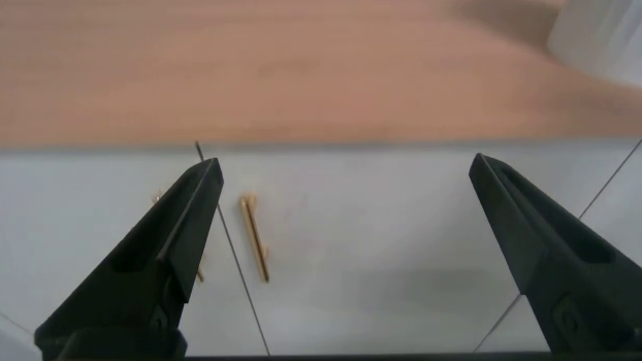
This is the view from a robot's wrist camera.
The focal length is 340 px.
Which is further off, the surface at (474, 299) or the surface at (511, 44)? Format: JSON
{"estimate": "surface at (474, 299)"}

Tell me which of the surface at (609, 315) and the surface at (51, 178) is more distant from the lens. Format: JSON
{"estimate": "surface at (51, 178)"}

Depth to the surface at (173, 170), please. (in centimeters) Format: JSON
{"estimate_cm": 29.7}

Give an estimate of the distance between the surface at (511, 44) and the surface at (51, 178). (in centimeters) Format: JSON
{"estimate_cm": 52.6}

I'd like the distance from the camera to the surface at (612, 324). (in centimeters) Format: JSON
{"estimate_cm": 6.4}

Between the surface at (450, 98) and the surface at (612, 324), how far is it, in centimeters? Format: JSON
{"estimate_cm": 27.6}

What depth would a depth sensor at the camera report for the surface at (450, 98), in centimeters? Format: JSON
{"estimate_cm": 31.0}

